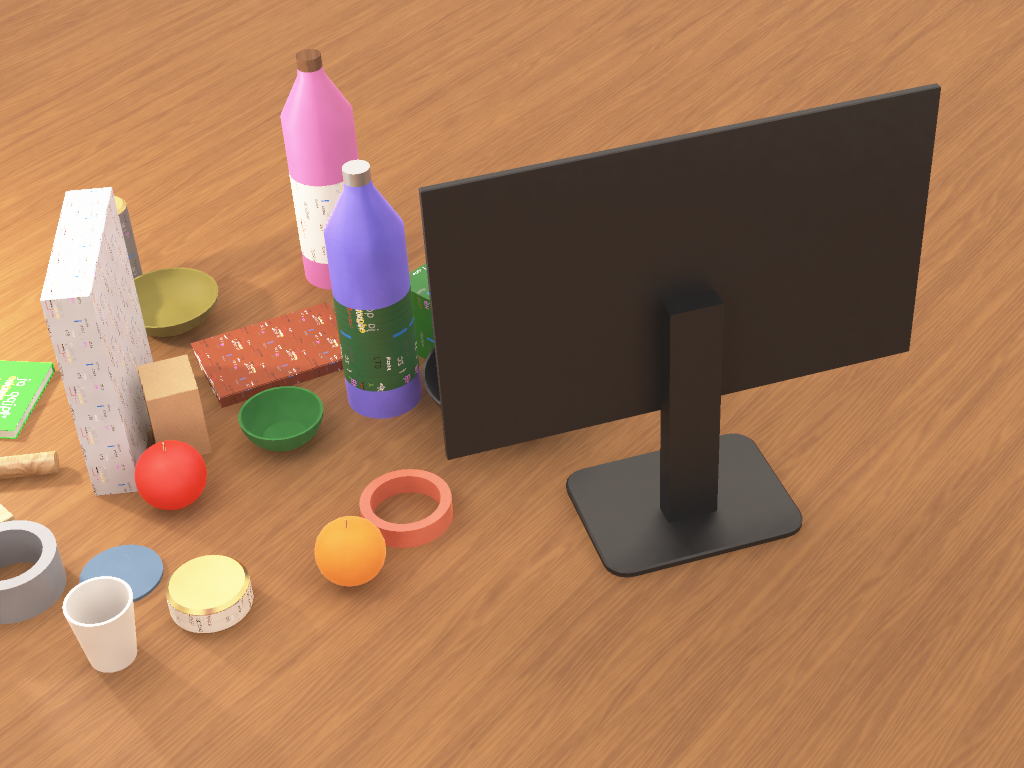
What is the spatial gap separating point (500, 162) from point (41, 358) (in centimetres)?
70.6

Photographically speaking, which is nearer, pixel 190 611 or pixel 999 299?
pixel 190 611

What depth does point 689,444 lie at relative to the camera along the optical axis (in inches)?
66.00

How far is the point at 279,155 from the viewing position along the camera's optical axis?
240.1cm

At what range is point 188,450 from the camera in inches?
70.27

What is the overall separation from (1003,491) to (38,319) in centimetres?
119.8

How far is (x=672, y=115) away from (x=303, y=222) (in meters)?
0.64

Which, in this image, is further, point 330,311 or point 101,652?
point 330,311

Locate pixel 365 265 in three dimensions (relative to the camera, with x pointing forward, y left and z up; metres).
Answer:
(1.781, 0.158, 0.128)

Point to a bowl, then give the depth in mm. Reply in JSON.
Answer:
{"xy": [281, 418], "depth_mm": 1913}

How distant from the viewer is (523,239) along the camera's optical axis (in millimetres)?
1499

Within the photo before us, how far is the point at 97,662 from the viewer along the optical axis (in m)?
1.61

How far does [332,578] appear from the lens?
5.490 ft

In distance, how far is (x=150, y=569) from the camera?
1.73m

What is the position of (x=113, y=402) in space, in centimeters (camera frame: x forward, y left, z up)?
(175.5, 42.4, -2.0)

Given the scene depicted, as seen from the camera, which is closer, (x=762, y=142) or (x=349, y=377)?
(x=762, y=142)

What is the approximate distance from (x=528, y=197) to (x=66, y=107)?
1313mm

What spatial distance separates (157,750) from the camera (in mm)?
1545
